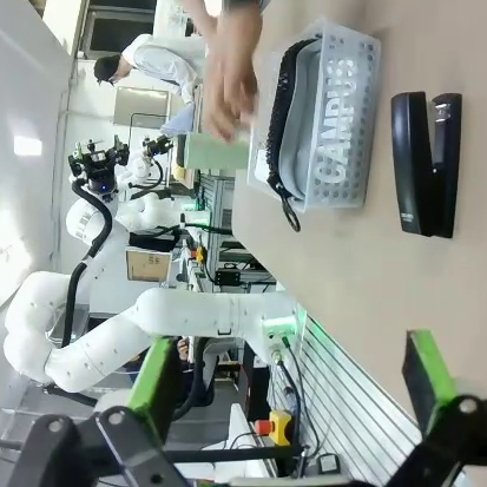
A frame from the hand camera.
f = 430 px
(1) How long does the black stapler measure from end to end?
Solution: 10.2 cm.
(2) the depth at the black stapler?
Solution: 31.7 cm.
